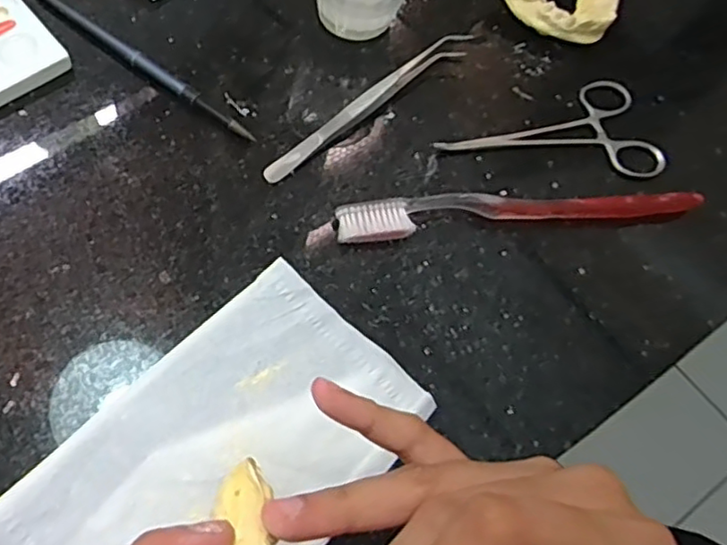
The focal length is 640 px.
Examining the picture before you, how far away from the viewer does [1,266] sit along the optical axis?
0.932 feet

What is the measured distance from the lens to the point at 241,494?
182mm

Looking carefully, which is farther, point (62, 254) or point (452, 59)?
point (452, 59)

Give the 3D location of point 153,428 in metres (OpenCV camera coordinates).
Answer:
(-0.090, 0.066, 0.267)

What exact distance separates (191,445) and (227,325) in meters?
0.056

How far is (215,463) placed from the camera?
0.266 m

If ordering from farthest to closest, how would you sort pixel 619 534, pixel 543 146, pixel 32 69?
pixel 543 146 → pixel 32 69 → pixel 619 534

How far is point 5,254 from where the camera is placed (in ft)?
0.941

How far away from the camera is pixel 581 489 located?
0.196 m

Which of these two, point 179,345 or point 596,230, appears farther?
point 596,230

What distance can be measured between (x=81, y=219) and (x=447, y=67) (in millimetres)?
228

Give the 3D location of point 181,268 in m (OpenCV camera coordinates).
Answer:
(-0.089, -0.002, 0.304)

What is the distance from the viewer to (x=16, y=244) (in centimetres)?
29.0

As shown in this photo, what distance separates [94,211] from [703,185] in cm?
32.3

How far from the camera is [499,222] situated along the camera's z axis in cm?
34.7

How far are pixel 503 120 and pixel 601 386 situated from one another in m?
0.151

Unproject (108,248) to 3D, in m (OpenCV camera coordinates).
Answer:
(-0.125, -0.012, 0.300)

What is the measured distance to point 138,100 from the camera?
33.7 centimetres

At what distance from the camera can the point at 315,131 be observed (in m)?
0.348

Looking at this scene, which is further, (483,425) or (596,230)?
(596,230)

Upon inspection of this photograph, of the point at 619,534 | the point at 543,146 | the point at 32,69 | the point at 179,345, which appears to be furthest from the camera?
the point at 543,146

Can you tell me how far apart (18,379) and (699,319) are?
1.065ft

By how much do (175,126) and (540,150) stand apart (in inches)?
7.90
